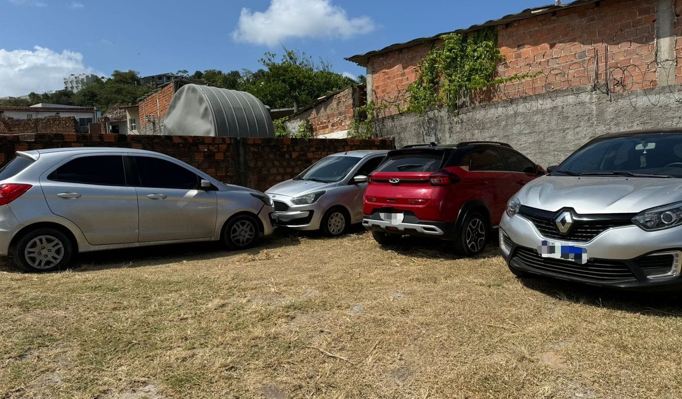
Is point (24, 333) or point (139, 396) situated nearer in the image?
point (139, 396)

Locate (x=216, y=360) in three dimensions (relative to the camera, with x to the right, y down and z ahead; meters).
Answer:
(-0.84, 1.08, 3.25)

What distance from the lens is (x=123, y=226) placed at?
20.0 ft

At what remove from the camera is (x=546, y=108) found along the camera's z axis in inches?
373

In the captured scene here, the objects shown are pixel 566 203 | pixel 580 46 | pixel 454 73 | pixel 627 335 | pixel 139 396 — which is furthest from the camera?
pixel 454 73

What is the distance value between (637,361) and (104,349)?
360 centimetres

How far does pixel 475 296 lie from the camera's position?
4.56 meters

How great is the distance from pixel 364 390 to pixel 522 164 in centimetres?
558

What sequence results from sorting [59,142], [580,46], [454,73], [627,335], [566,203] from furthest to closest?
[454,73] > [580,46] > [59,142] > [566,203] > [627,335]

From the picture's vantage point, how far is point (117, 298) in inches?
180

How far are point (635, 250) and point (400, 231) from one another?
2.95 m

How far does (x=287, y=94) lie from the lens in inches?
1682

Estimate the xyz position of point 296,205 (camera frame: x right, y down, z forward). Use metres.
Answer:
(-0.73, 0.11, 7.92)

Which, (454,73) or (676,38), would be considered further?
(454,73)

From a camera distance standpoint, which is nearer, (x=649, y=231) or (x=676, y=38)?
(x=649, y=231)

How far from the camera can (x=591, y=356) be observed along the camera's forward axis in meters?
3.19

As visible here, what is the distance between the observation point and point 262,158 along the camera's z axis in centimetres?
1002

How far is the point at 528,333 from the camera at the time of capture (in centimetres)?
363

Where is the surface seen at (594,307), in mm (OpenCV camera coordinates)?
(2175, 930, 4125)

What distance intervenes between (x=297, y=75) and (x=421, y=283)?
38922 mm

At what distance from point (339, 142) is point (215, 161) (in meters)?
3.08

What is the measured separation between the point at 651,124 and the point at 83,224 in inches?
351

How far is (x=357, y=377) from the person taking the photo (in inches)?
119
